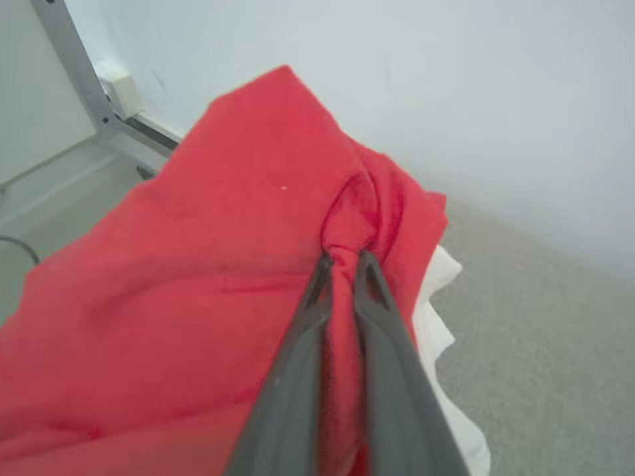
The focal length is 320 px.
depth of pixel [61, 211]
26.7 in.
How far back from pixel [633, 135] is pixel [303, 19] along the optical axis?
4.4 in.
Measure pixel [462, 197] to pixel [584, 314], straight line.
8.7 in.
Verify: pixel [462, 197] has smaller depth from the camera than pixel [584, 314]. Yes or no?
No.
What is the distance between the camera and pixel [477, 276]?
9.2 in.
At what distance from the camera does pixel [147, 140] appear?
27.2 in.
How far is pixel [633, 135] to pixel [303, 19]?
14.9 in.
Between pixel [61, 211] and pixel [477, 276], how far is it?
31.1 in.
